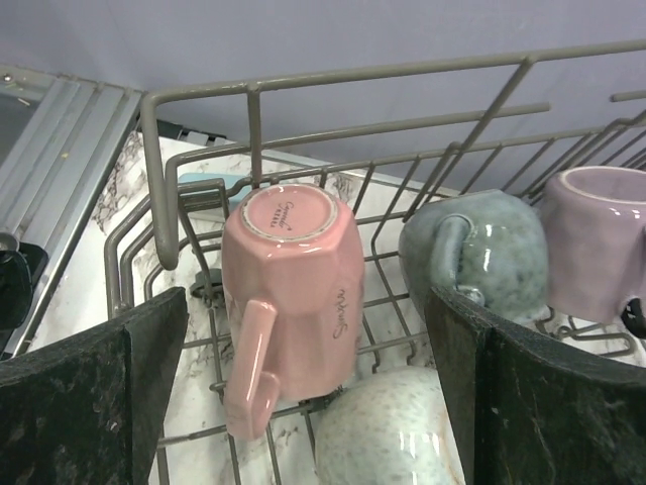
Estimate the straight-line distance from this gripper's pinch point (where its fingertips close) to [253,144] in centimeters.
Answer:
6.8

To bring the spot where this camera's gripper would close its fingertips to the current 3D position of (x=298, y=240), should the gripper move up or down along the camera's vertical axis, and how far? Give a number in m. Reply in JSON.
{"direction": "up", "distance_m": 0.020}

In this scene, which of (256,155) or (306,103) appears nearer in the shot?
(256,155)

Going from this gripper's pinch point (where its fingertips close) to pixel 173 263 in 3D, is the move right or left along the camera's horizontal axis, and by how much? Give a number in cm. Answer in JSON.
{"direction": "left", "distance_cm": 3.9}

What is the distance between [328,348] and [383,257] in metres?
0.15

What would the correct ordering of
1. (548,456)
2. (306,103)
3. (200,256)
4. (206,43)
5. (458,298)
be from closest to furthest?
1. (548,456)
2. (458,298)
3. (200,256)
4. (206,43)
5. (306,103)

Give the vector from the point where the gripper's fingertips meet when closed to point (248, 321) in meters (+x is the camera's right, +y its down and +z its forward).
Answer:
(-0.029, 0.018, 0.038)

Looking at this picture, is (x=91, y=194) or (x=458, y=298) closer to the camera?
(x=458, y=298)

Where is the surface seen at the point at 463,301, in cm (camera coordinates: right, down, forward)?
(4.3, 1.8, 12.3)

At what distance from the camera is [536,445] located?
0.07 meters

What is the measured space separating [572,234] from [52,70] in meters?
0.51

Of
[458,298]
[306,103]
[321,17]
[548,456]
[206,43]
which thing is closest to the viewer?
[548,456]

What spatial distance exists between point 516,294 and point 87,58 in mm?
443

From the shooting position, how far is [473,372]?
0.339 feet

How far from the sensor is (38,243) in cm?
34.4

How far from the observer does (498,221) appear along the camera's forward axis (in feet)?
0.78

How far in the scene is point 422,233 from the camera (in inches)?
9.85

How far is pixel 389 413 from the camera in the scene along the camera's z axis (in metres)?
0.22

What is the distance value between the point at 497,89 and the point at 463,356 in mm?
309

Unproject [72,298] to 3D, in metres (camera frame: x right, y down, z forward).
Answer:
(-0.213, 0.046, 0.331)

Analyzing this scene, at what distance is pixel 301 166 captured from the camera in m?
0.43

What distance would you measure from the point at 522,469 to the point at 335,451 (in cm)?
17.0

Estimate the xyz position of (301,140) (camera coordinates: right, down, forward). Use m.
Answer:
(-0.011, -0.047, 0.182)

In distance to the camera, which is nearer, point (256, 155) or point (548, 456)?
point (548, 456)

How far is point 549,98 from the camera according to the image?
1.131 feet

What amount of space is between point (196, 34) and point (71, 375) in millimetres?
347

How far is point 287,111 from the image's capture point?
1.340ft
